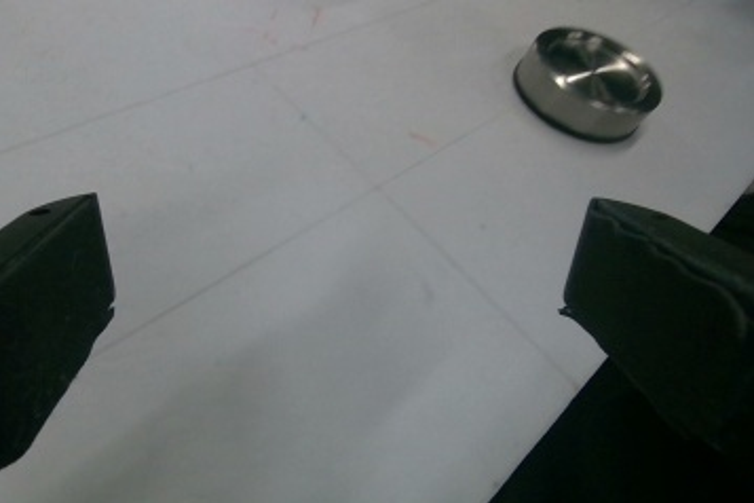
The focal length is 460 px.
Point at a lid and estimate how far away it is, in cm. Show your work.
Position in the image: (588, 85)
Opposite edges: (529, 51), (645, 117)
Apparent size = √((645 − 529)² + (117 − 51)²) = 133 px
Real size ≈ 6.7 cm
Distance = focal length × real size / apparent size = 460 × 6.7 / 133 = 23.2 cm
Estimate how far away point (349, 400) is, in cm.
14.6
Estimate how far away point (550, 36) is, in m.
0.253
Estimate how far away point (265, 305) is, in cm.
15.9
